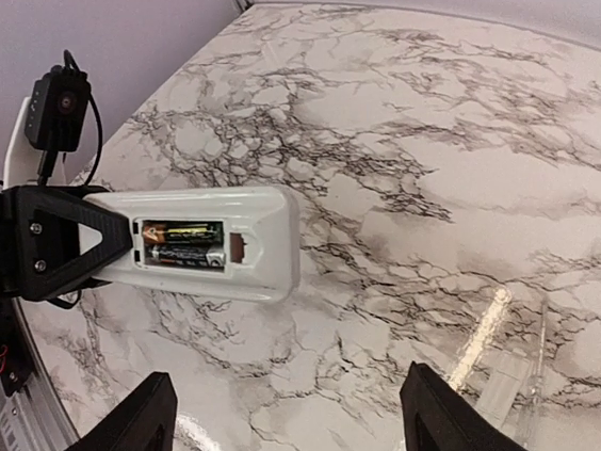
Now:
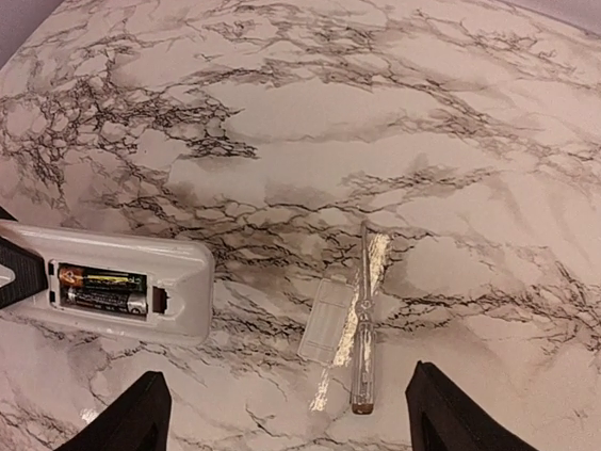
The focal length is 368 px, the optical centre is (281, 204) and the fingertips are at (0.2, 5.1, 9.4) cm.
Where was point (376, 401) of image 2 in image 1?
out of view
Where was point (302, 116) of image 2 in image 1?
[494, 185]
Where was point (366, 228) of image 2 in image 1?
[546, 306]
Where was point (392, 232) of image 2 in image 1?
[568, 313]
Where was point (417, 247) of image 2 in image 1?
[586, 330]
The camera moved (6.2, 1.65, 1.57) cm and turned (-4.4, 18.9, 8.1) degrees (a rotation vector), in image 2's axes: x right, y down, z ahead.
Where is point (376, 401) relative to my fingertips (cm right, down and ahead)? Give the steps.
Same point in image 1: out of view, so can't triangulate
Estimated depth ≈ 20.4 cm
Right of the camera ≈ 6.0 cm
Down from the camera ≈ 12.4 cm
From the fingertips = (right, down, depth) − fingertips = (6.0, 12.4, 20.4) − (0.2, 5.1, 9.4) = (5.8, 7.3, 11.0) cm
Between the fingers? no
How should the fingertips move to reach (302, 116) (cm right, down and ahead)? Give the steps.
Same point in image 1: (494, 185)
Lens distortion: too large to triangulate
Estimated depth ≈ 31.4 cm
Right of the camera = (x − centre x) × depth / focal length = (302 − 281) × 31.4 / 368 = 1.8 cm
Down from the camera = (y − centre y) × depth / focal length = (116 − 204) × 31.4 / 368 = -7.5 cm
From the fingertips = (right, down, depth) − fingertips = (1.8, -7.5, 31.4) − (0.2, 5.1, 9.4) = (1.6, -12.6, 22.0) cm
Between the fingers? no
